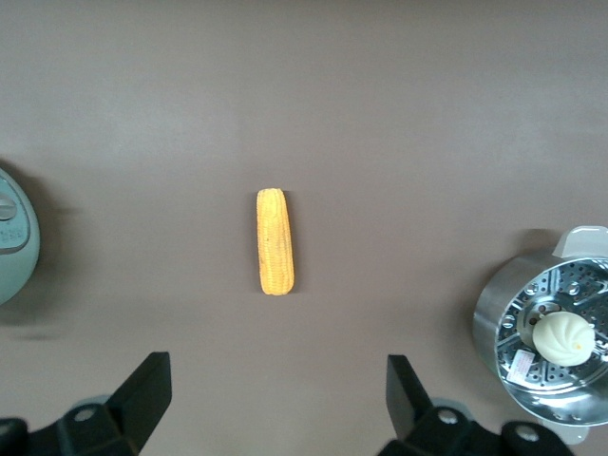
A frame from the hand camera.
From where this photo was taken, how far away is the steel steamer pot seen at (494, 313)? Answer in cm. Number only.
50.1
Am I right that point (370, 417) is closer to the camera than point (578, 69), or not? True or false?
false
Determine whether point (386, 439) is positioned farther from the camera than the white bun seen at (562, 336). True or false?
true
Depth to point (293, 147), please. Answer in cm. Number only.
54.0
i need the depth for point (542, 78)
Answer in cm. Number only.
51.1
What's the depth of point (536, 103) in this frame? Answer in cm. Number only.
51.7
